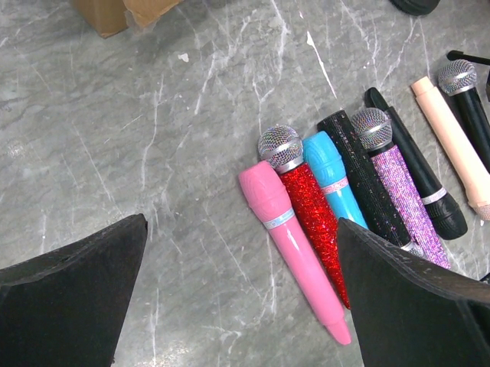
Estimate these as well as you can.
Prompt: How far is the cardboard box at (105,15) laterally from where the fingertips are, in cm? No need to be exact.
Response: 14 to the left

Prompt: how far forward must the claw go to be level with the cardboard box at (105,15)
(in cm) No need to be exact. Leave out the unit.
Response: 25

